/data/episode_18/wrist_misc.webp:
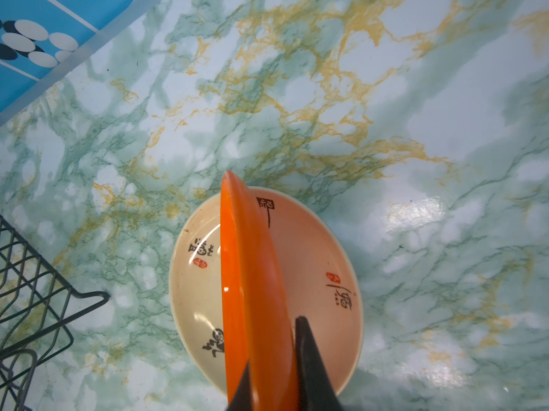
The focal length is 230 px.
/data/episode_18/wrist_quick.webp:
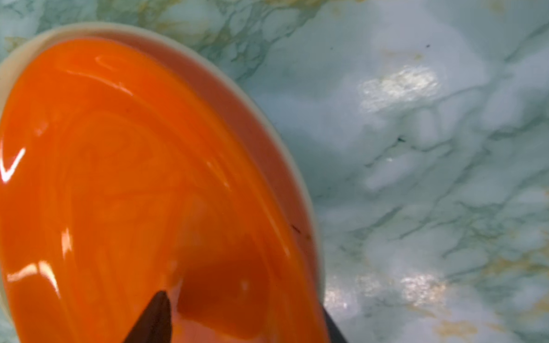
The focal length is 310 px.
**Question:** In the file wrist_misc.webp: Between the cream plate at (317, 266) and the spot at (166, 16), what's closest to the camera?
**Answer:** the cream plate at (317, 266)

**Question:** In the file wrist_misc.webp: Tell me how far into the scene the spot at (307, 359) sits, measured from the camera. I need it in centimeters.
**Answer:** 7.1 centimetres

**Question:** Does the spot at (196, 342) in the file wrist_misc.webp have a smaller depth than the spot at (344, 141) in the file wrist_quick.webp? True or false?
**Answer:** false

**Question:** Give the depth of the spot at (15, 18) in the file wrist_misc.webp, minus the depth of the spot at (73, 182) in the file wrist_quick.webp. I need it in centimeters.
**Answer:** 13.1 centimetres

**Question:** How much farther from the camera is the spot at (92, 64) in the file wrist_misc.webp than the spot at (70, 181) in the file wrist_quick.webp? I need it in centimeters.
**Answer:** 13.5 centimetres

